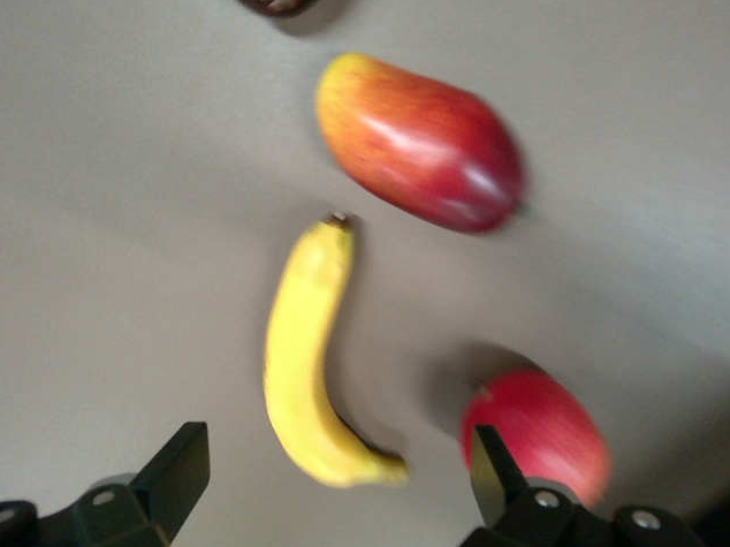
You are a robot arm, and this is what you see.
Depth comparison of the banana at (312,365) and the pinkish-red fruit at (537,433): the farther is the banana.
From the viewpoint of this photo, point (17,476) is 0.392 m away.
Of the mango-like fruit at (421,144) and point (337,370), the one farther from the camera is point (337,370).
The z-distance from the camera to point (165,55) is 0.273 m.
